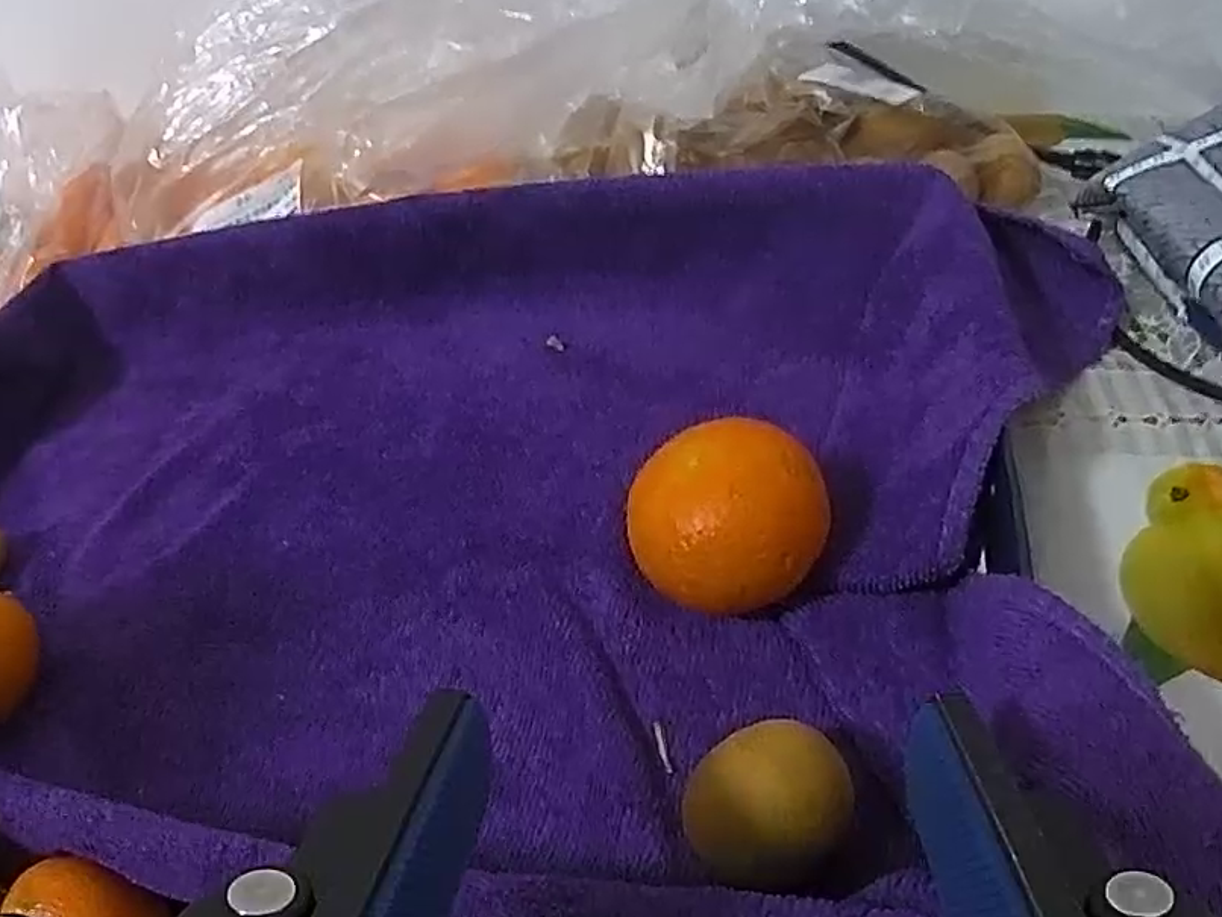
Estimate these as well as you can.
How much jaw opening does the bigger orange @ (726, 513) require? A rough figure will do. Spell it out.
four centimetres
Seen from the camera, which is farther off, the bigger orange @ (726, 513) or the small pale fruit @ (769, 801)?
the bigger orange
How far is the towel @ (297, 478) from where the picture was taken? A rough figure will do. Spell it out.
twenty-three centimetres
